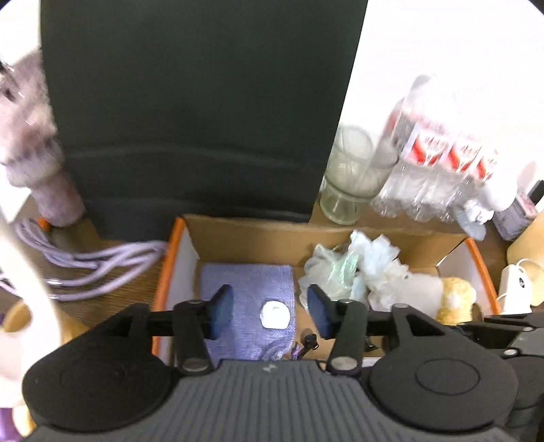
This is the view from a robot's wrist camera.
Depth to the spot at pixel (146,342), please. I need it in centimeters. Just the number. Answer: 6.7
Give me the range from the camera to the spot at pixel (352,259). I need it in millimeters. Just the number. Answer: 213
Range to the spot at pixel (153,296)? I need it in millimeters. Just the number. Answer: 238
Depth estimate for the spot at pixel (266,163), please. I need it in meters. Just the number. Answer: 0.202
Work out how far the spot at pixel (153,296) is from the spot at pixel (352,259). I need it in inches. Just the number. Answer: 7.9
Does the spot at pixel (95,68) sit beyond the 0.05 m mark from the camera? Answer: yes
